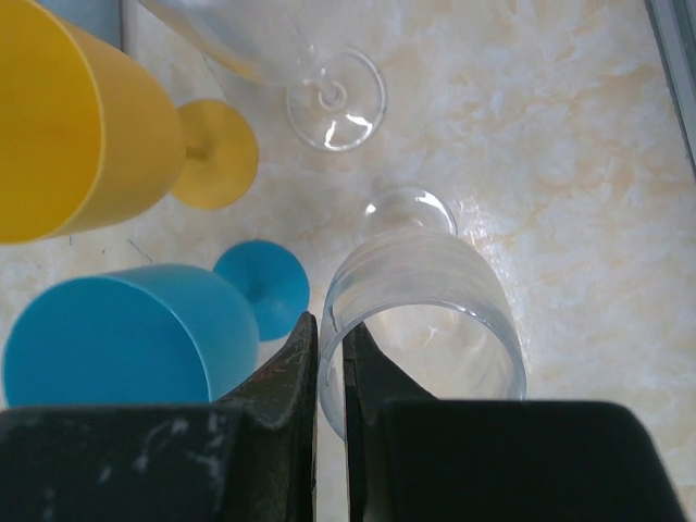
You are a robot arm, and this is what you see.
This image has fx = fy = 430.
**Question:** Camera distance of the table at pixel column 566, row 163, in millimeters? Number only.
**Answer:** 275

**Question:** Camera distance of the spot at pixel column 373, row 132, in millimeters? Number only.
**Answer:** 285

**Question:** Camera distance of the spot at pixel column 596, row 133, in millimeters? Number only.
**Answer:** 271

**Question:** Camera distance of the spot at pixel column 303, row 383, in millimeters? Number only.
**Answer:** 88

**Question:** Camera distance of the spot at pixel column 314, row 102, in millimeters? Number only.
**Answer:** 286

**Question:** Camera distance of the spot at pixel column 157, row 351, in millimeters? Number only.
**Answer:** 219

**Question:** closest to cam between the spot at pixel column 171, row 315 and the spot at pixel column 644, row 239?
**Answer:** spot at pixel column 171, row 315

